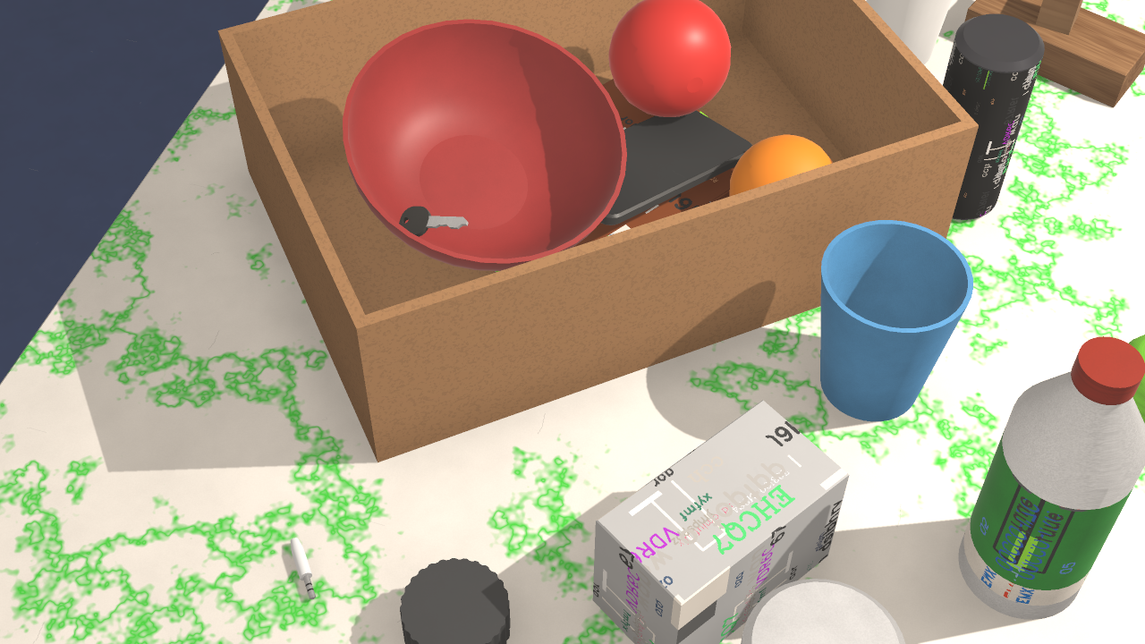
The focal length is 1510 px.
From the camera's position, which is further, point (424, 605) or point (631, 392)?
point (631, 392)

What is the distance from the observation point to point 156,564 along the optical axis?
0.822 meters

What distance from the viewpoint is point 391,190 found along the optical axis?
0.904m

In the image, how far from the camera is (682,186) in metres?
0.950

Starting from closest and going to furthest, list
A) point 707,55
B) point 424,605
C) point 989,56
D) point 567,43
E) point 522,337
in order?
point 424,605 → point 522,337 → point 989,56 → point 707,55 → point 567,43

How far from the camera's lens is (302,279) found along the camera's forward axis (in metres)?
0.924

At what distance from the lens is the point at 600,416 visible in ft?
2.915

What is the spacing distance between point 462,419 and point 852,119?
0.338 m

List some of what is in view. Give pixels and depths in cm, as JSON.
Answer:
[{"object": "bowl", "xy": [484, 142], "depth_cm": 94.1}, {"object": "plug", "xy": [302, 565], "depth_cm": 81.4}]

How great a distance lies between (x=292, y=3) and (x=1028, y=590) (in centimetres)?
68.2

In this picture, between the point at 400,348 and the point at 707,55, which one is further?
the point at 707,55

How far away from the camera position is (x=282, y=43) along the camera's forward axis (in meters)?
0.944

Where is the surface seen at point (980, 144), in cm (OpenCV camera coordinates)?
(25.3, -11.0, 93.7)

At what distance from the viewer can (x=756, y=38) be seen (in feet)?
3.587

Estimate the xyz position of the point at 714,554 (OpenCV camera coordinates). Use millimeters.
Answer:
(69, 113, 736)

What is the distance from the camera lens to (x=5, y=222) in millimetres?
2221

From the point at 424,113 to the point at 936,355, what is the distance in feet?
1.121
